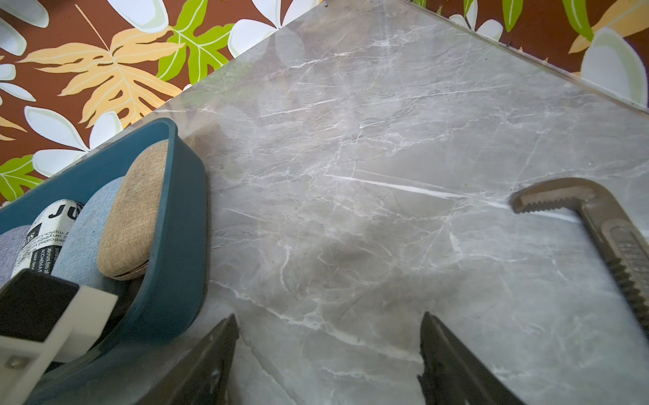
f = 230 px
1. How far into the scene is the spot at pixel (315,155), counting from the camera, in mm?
268
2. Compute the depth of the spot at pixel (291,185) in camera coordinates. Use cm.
25.8
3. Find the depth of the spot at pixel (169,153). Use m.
0.232
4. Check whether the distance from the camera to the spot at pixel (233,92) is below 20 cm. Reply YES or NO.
NO
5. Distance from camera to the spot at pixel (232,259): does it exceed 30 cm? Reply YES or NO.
NO
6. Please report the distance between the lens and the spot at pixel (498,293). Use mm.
152
